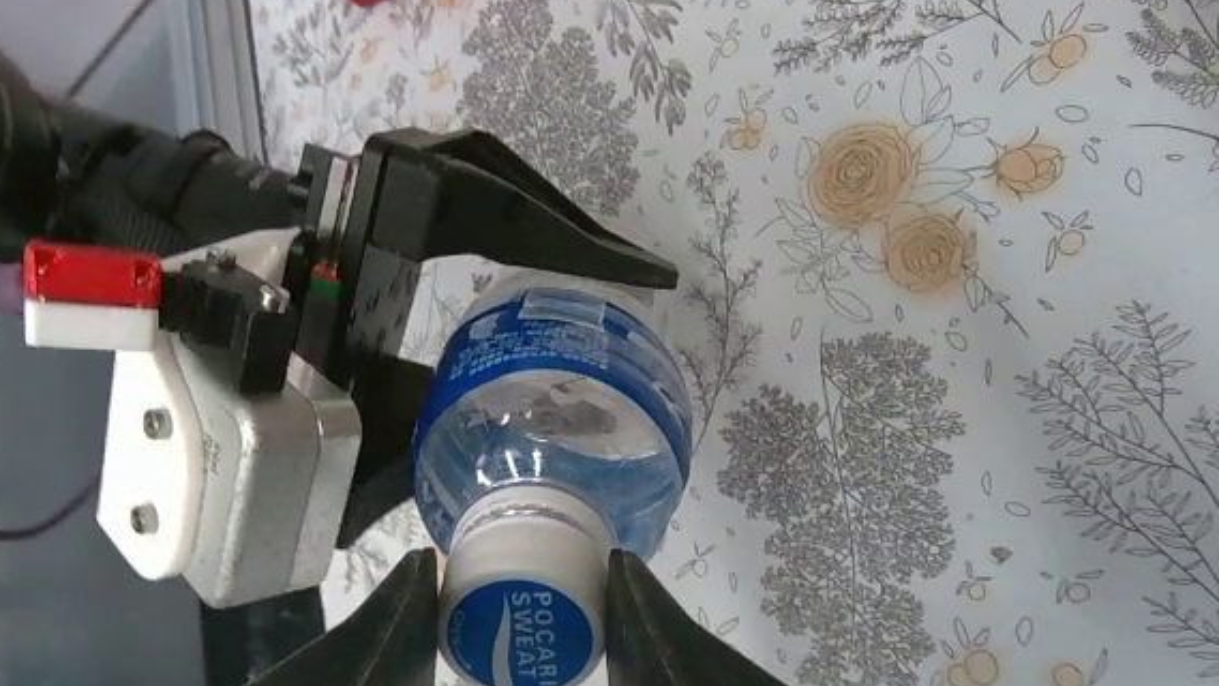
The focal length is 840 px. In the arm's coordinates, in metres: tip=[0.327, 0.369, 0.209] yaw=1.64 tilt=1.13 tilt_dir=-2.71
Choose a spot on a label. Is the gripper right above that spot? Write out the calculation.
Label: pixel (521, 639)
Where the gripper would land: (526, 569)
Error right in the picture ≈ 0.006 m
Error up in the picture ≈ -0.011 m
Picture right, in the arm's axes = (cos(yaw), sin(yaw)) = (cos(1.64), sin(1.64)) = (-0.069, 0.998)
Picture up, in the arm's axes = (-sin(yaw), cos(yaw)) = (-0.998, -0.069)
Move = error right × picture right + error up × picture up = 0.006 × (-0.069, 0.998) + (-0.011) × (-0.998, -0.069) = (0.011, 0.007) m
New position = tip + move = (0.327, 0.369) + (0.011, 0.007) = (0.338, 0.376) m
Length of the move = √(0.011² + 0.007²) = 0.013 m
Lined up (within 0.02 m)? 0.013 < 0.02, so yes
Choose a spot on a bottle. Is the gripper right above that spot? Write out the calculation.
Bottle: pixel (555, 421)
Where the gripper would land: (526, 569)
Error right in the picture ≈ -0.003 m
Error up in the picture ≈ 0.028 m
Picture right, in the arm's axes = (cos(yaw), sin(yaw)) = (cos(1.64), sin(1.64)) = (-0.069, 0.998)
Picture up, in the arm's axes = (-sin(yaw), cos(yaw)) = (-0.998, -0.069)
Move = error right × picture right + error up × picture up = -0.003 × (-0.069, 0.998) + 0.028 × (-0.998, -0.069) = (-0.028, -0.005) m
New position = tip + move = (0.327, 0.369) + (-0.028, -0.005) = (0.299, 0.364) m
Length of the move = √((-0.028)² + (-0.005)²) = 0.028 m
Lined up (within 0.02 m)? 0.028 ≥ 0.02, so no
